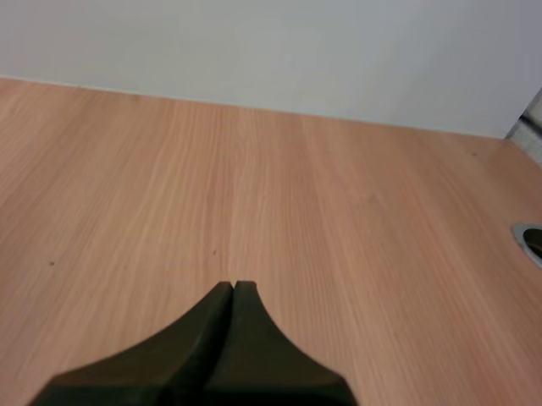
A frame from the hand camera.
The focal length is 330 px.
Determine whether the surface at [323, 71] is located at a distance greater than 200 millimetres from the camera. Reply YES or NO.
YES
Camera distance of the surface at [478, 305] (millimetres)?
262 millimetres
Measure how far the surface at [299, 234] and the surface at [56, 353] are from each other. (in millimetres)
188 millimetres
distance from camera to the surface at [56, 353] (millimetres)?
187 millimetres
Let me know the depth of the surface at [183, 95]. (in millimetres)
424 millimetres
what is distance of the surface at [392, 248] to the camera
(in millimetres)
294 millimetres
